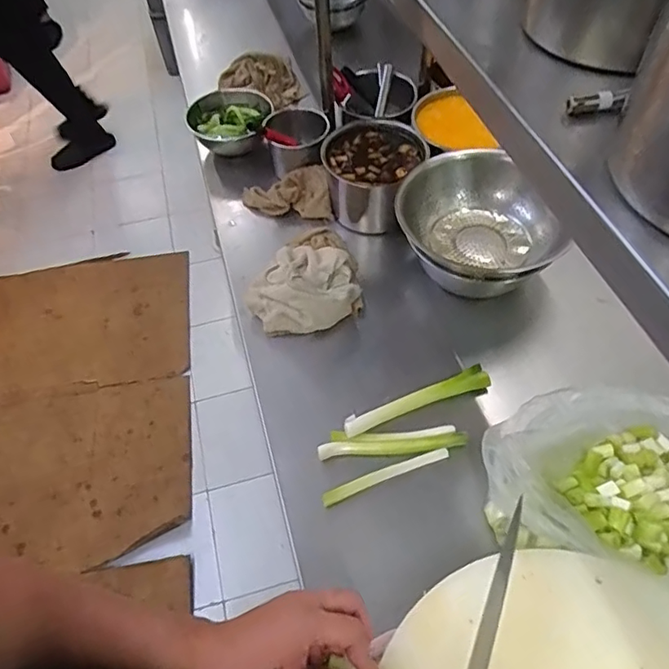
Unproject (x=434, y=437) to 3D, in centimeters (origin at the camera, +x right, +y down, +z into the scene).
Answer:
(13.1, 13.5, 71.7)

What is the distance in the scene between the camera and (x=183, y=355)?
1866 mm

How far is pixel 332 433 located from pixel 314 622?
0.952ft

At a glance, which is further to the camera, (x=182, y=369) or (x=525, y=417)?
(x=182, y=369)

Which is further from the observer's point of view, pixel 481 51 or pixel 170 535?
pixel 170 535

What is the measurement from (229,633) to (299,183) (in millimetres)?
741

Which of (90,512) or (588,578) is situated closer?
(588,578)

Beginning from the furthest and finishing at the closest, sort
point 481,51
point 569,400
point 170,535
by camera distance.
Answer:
point 170,535 → point 569,400 → point 481,51

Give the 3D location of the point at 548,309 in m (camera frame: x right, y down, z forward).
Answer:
(0.325, -0.038, 0.831)

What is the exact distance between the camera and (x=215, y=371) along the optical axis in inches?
71.99

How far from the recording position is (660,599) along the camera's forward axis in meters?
0.51

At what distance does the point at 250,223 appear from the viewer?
3.300ft

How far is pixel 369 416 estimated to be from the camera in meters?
0.74

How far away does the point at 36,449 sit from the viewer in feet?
5.47

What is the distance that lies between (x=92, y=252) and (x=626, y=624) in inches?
87.05

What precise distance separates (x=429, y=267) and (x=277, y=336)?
0.26m

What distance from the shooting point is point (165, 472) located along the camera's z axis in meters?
1.64

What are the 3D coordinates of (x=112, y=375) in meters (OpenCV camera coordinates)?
(-0.757, 0.140, 1.865)

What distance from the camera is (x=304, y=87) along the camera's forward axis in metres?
1.25

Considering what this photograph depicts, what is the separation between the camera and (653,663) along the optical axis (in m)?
0.49

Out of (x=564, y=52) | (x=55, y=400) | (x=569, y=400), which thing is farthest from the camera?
(x=55, y=400)

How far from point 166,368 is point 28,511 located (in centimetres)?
57.3

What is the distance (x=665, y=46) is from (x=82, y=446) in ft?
5.75
